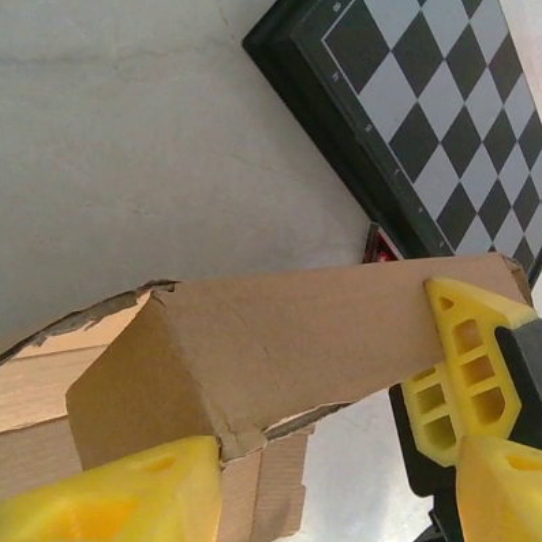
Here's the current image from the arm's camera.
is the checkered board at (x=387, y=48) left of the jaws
Nope

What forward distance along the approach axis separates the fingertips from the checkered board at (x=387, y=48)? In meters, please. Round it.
About 0.28 meters along the axis.

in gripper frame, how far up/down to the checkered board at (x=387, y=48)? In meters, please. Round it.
The up/down offset of the checkered board at (x=387, y=48) from the tool axis, in the tool frame, is 0.05 meters up.

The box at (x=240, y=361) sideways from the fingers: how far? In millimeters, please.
For the box at (x=240, y=361): 20 millimeters to the left.

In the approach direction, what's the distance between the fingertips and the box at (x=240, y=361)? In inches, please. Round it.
Roughly 1 inch ahead of the tips.

